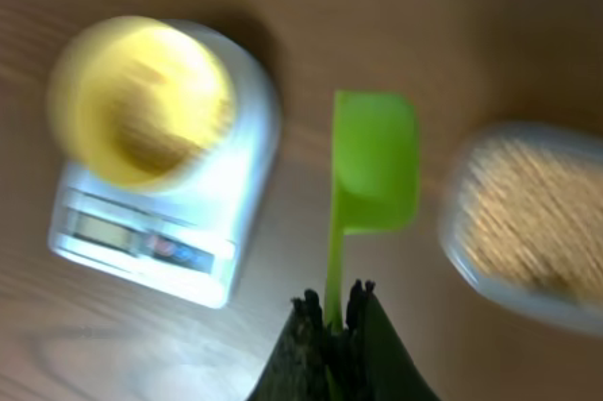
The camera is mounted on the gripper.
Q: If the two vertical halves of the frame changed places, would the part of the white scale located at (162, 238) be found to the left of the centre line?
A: no
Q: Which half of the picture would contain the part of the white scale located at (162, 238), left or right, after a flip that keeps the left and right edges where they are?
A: left
